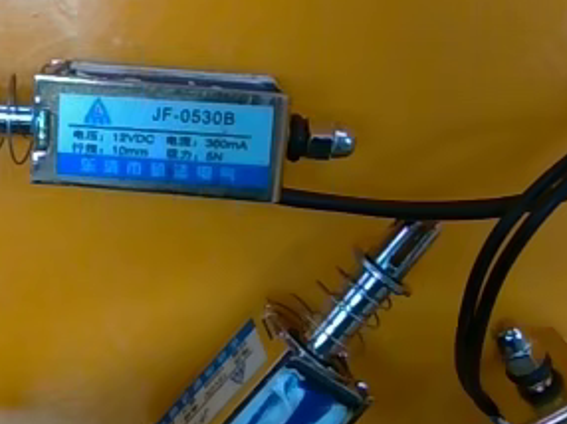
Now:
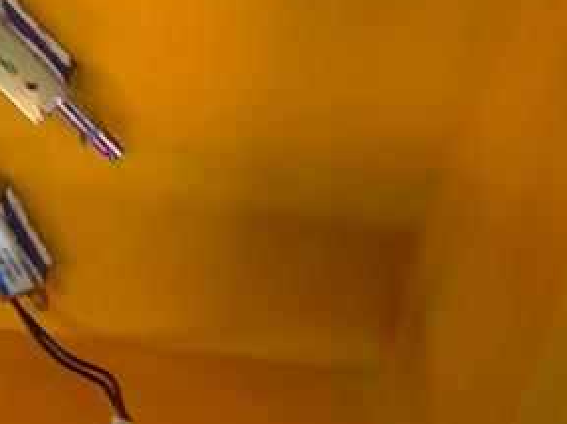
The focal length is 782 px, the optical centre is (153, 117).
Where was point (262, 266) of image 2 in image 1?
out of view
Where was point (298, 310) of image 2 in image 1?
out of view
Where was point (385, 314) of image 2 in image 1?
out of view
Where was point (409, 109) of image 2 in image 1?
out of view
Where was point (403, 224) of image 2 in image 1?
out of view
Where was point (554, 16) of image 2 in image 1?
out of view
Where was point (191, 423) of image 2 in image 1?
out of view
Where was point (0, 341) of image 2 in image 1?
out of view
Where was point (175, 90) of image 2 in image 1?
out of view
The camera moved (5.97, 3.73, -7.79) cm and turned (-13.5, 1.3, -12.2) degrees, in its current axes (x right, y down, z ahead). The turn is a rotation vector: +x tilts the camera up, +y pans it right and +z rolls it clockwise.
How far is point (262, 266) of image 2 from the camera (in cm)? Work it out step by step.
Match in image 1: out of view, so can't triangulate
Depth by eye ≈ 22.5 cm
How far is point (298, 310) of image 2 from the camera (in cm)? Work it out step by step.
Match in image 1: out of view, so can't triangulate
Depth by eye ≈ 23.0 cm
